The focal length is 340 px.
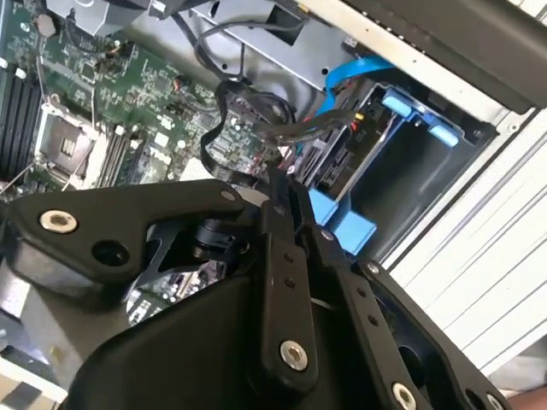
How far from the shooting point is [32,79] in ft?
1.178

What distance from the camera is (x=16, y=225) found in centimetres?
6.6

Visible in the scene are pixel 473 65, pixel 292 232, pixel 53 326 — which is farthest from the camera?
pixel 473 65

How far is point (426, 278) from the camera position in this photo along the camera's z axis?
400 mm

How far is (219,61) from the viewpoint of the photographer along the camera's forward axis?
1.114ft

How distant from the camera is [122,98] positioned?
359 mm

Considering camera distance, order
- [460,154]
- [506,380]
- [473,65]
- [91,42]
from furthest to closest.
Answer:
1. [506,380]
2. [91,42]
3. [460,154]
4. [473,65]

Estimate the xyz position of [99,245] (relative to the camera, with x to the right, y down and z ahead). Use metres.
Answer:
(-0.037, 0.009, 0.073)

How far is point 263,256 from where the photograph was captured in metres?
0.093

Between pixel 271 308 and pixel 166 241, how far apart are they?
40 mm

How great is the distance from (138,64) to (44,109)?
5.10 inches

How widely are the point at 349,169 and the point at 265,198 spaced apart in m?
0.096

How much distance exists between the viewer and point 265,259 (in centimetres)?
9.1

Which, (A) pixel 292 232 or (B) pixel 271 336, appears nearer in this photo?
(B) pixel 271 336

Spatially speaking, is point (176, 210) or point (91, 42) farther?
point (91, 42)

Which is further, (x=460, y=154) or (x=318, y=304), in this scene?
(x=460, y=154)

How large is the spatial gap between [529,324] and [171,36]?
0.519m

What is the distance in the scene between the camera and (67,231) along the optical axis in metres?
0.070

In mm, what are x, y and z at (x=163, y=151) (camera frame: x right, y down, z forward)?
(-120, -57, 374)

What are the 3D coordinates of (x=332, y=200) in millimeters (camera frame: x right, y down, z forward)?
(38, -2, 217)

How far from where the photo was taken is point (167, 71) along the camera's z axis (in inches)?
13.43

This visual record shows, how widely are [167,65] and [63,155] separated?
0.173 metres

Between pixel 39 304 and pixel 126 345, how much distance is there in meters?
0.021
